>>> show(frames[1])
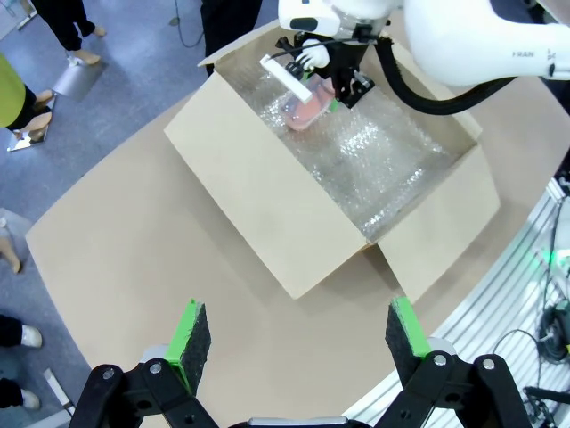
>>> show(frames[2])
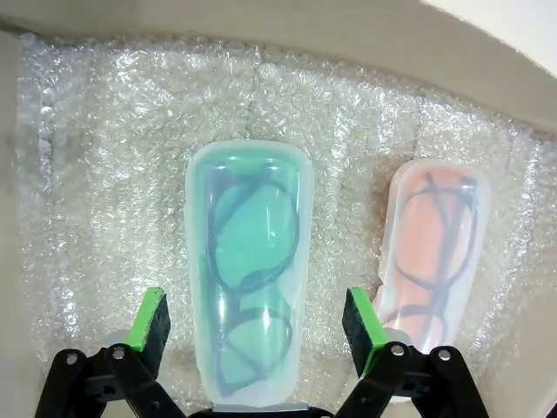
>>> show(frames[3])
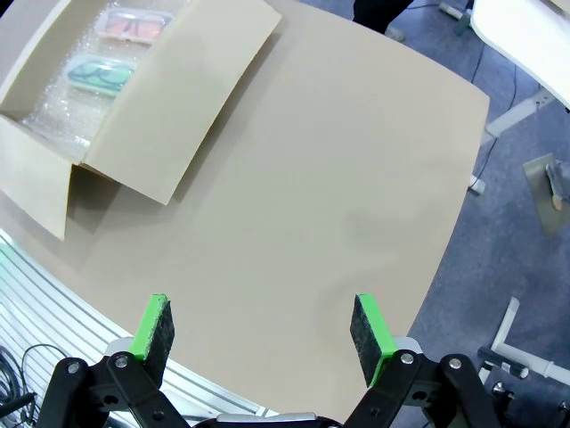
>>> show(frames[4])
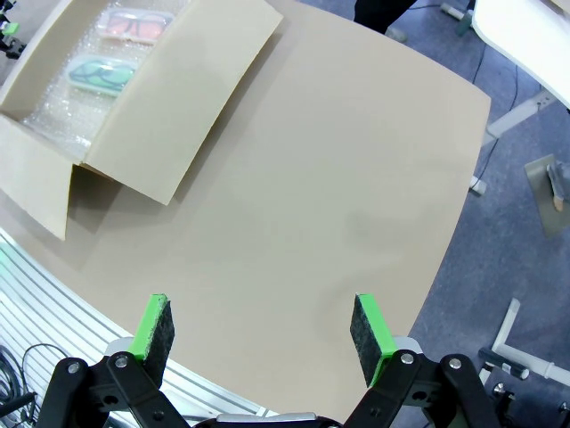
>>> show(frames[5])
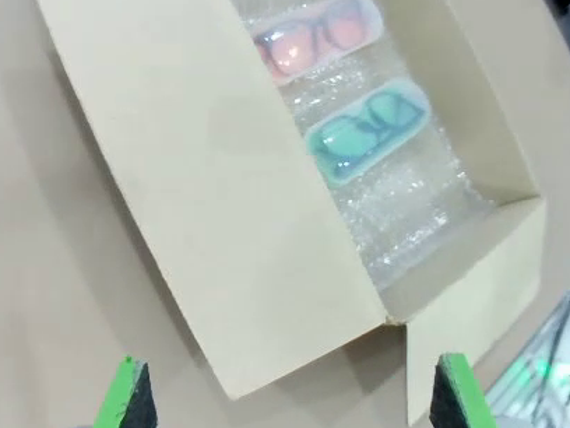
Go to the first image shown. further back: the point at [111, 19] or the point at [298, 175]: the point at [111, 19]
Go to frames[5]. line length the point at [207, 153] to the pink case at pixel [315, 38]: 19.2 cm
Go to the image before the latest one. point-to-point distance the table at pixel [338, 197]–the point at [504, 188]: 133.2 cm
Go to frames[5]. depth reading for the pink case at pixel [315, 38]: 46.2 cm
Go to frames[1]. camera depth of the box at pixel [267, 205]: 43.7 cm
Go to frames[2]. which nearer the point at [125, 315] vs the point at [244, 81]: the point at [244, 81]
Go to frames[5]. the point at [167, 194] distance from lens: 33.8 cm
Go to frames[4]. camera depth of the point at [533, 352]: 121.6 cm
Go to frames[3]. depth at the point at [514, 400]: 118.7 cm
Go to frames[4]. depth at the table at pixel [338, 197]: 43.1 cm
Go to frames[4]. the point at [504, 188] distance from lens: 131.1 cm
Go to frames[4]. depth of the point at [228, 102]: 44.7 cm
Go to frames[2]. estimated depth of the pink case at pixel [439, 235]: 15.7 cm
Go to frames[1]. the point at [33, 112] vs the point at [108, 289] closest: the point at [108, 289]
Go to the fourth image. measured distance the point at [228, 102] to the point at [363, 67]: 21.5 cm
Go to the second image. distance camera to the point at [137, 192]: 15.9 cm
